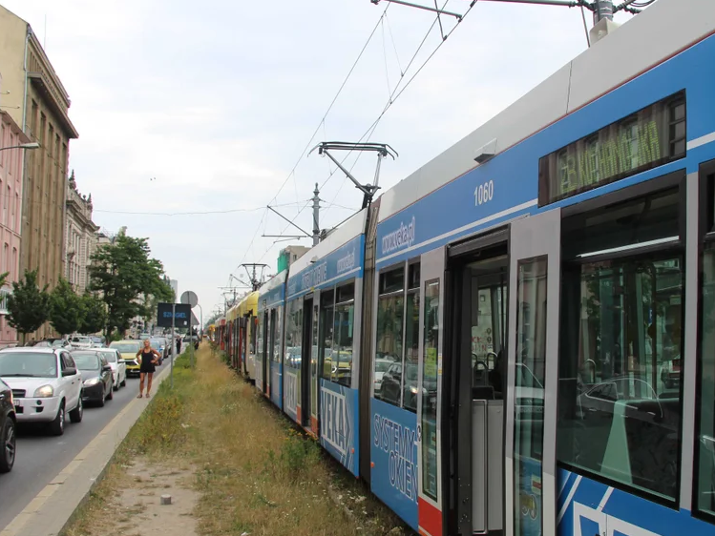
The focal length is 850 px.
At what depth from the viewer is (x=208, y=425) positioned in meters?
17.0

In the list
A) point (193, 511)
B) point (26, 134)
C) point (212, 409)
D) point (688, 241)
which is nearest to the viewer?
point (688, 241)

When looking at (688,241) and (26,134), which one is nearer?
(688,241)

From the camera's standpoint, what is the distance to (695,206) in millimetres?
2998

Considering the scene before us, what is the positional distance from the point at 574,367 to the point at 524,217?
3.27 feet

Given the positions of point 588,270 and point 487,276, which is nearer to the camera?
point 588,270

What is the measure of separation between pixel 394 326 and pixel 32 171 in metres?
59.6

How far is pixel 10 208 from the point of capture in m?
54.1

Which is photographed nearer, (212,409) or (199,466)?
(199,466)

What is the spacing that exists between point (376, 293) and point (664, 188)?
5.09 metres

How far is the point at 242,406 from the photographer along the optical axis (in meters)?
19.7

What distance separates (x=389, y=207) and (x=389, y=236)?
364mm

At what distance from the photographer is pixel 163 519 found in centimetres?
871

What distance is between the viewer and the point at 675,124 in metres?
3.18

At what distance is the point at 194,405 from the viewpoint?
2108cm

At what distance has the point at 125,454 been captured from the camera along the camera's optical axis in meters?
12.8

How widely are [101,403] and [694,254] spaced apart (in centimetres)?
2208

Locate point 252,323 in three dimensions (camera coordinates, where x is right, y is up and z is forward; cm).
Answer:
(-331, -178, 2707)

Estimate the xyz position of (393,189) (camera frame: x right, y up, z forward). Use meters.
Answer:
(0.35, 0.75, 8.03)

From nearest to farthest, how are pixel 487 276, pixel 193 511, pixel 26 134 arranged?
pixel 487 276, pixel 193 511, pixel 26 134

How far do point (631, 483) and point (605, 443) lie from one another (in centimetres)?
28

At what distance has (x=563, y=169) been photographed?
416cm

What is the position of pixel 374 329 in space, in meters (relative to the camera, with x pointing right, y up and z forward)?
(0.17, -0.59, 8.13)
